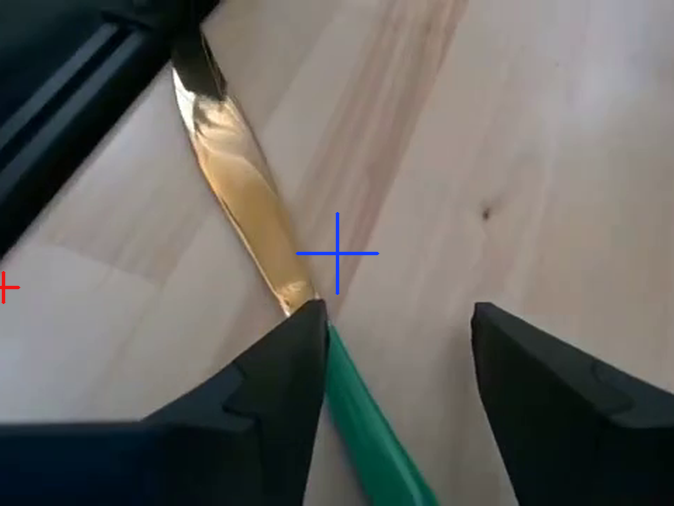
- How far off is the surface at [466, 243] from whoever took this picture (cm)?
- Depth: 10.3 cm.
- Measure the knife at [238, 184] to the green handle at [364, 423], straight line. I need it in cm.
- roughly 6.1 cm
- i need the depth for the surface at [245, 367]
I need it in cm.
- I'd estimate 7.3 cm.
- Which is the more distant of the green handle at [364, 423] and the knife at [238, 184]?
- Probably the knife.
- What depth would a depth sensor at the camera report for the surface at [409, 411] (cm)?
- Maybe 9.1 cm.
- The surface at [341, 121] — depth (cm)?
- That's 11.6 cm.
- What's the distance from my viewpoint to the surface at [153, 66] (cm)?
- The depth is 12.5 cm.
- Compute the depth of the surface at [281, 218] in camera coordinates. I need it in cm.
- Close to 10.6 cm.
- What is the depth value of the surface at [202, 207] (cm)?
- 11.0 cm, roughly.
